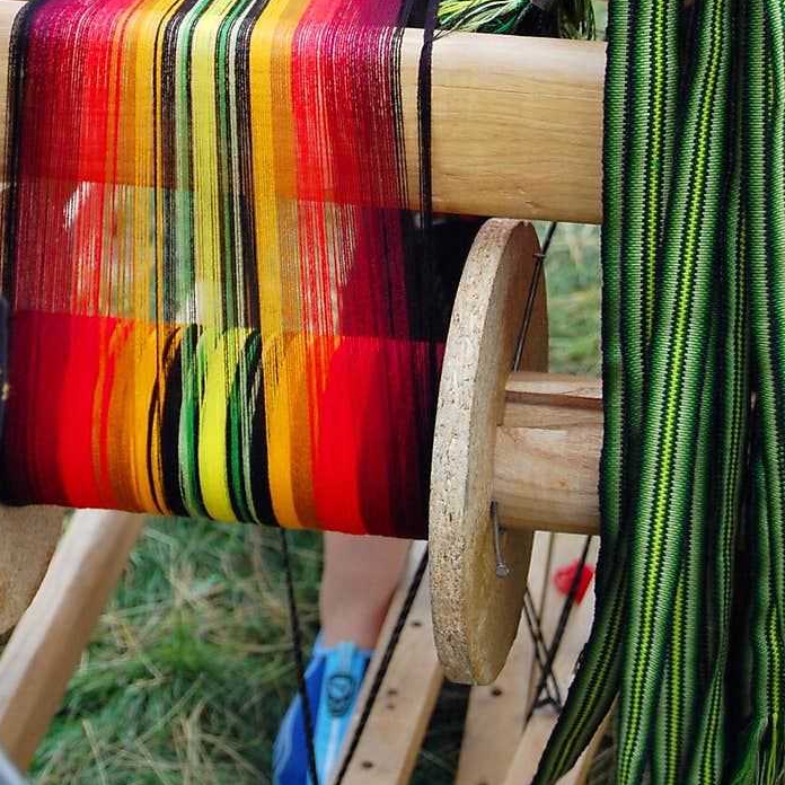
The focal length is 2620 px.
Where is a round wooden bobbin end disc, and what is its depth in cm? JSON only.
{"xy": [473, 451], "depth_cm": 135.4}
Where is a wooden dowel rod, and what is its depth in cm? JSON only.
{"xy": [477, 104], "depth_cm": 141.4}
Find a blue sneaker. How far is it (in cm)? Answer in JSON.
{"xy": [325, 717], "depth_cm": 222.8}
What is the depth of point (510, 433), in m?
1.412
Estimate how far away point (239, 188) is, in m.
1.441
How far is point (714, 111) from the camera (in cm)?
135.9
